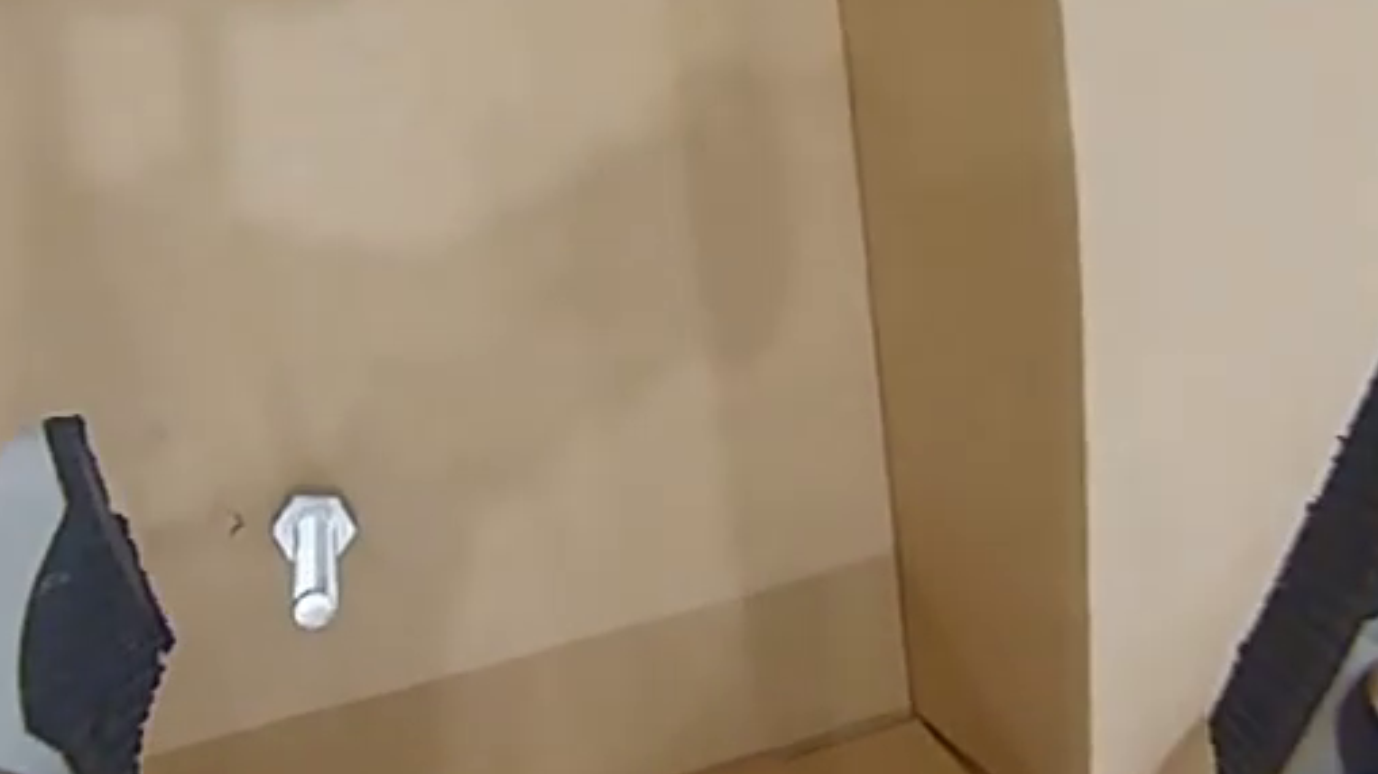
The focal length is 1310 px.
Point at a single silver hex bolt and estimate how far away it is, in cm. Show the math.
Position in the image: (307, 556)
Edges: (315, 493), (315, 629)
Size in pixels = 629 − 493 = 136 px
Actual size ≈ 2.7 cm
Depth = focal length × actual size / size in pixels = 1310 × 2.7 / 136 = 26.0 cm
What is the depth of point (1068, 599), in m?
0.239
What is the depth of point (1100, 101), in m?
0.212
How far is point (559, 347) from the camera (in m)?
0.258
